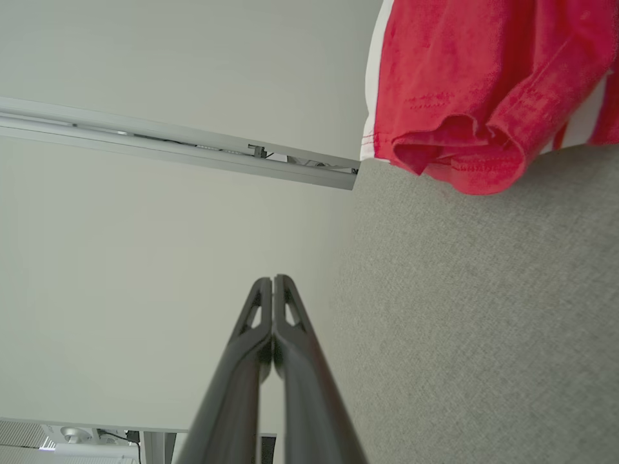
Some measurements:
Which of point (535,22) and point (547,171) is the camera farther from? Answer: point (547,171)
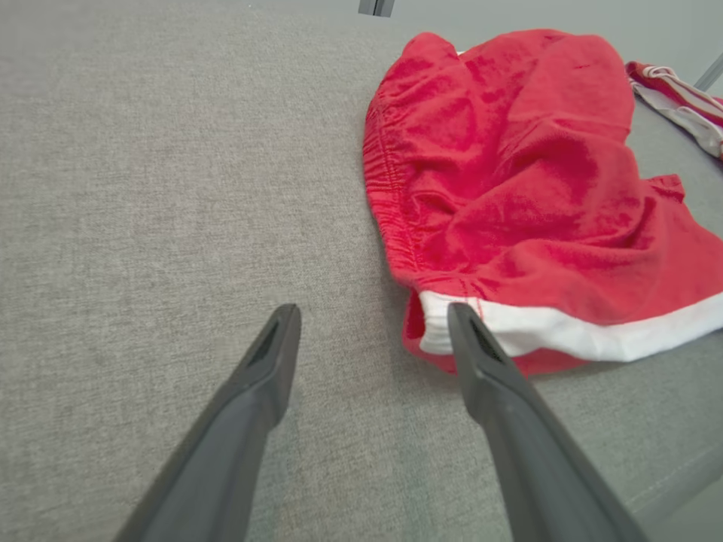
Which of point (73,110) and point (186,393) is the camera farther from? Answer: point (73,110)
